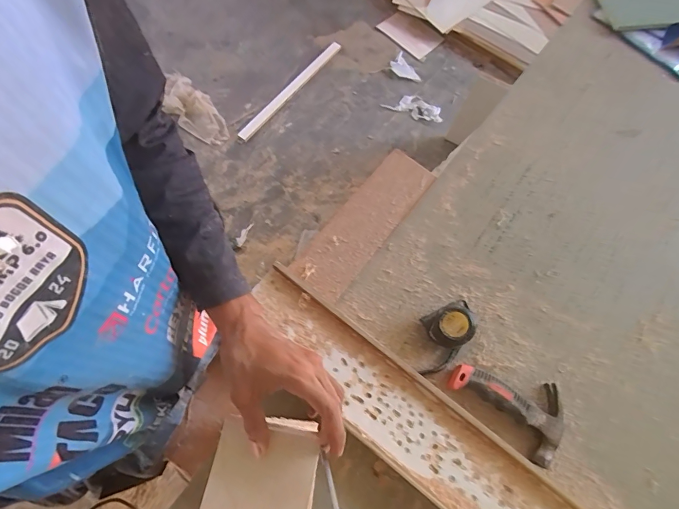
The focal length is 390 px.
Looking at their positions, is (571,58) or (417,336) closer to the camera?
(417,336)

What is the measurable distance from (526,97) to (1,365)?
809 mm

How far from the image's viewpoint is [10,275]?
0.751 ft

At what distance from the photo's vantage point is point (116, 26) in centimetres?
30.6

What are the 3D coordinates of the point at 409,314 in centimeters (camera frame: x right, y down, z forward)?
(10.3, 8.9, 56.8)

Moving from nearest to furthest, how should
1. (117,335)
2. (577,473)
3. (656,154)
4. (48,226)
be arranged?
(48,226), (117,335), (577,473), (656,154)

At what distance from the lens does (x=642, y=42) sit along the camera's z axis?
0.746m

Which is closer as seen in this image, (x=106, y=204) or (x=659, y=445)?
(x=106, y=204)

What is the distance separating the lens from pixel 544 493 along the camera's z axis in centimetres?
47.8

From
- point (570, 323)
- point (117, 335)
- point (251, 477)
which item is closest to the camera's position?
point (117, 335)

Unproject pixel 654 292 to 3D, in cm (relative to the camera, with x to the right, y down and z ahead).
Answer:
(49.1, 5.9, 59.8)

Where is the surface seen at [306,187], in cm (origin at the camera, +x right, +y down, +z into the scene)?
(-12.9, -26.3, 151.4)

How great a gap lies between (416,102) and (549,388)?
1.378 meters

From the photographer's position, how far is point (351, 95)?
5.404 ft

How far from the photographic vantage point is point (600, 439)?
1.715ft

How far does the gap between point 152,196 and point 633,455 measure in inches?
26.68

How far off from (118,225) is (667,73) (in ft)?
3.234

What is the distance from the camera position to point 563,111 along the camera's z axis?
703 mm

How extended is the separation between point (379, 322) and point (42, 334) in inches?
15.67

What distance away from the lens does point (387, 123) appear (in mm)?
1609

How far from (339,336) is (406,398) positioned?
0.119 m

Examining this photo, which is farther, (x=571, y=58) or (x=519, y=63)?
(x=519, y=63)

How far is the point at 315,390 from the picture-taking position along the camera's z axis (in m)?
0.356
